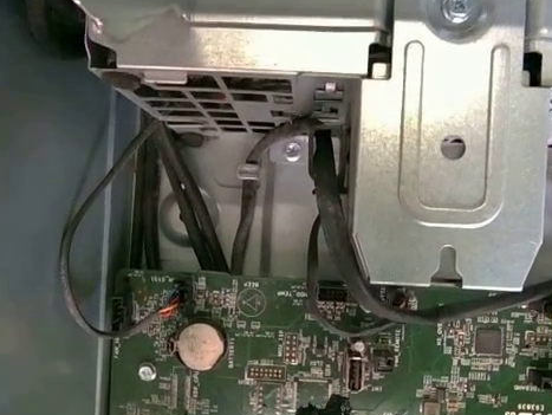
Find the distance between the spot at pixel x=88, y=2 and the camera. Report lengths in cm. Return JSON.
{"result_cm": 7.2}

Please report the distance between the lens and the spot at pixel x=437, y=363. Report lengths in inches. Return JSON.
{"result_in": 7.7}

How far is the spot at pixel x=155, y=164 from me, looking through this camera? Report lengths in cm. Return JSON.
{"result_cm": 22.2}

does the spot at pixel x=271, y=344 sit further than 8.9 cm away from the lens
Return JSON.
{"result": true}

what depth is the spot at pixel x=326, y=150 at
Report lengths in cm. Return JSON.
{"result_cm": 14.0}

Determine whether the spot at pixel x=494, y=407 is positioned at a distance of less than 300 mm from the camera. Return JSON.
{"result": true}

